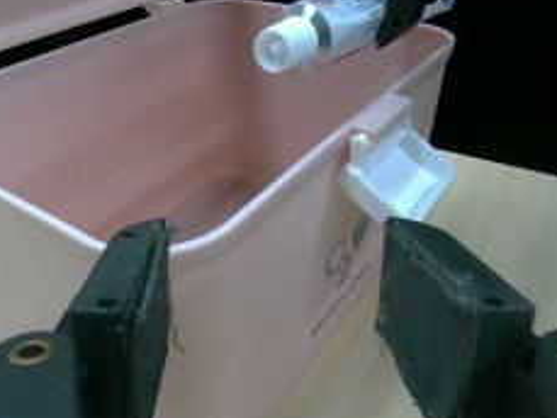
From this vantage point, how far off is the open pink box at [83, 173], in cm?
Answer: 28.2 centimeters
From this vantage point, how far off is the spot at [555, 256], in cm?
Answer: 33.1 centimeters
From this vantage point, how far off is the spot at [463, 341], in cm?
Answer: 7.3 centimeters
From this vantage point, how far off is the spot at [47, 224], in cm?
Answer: 12.3 centimeters
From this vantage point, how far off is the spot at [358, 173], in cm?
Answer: 17.9 centimeters
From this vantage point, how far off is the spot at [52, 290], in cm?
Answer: 15.8 centimeters
